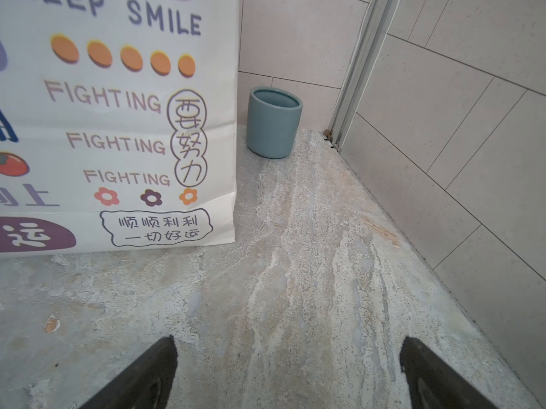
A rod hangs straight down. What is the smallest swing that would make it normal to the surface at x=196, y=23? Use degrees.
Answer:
89
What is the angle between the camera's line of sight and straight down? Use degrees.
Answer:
51
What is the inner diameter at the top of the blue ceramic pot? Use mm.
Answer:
68
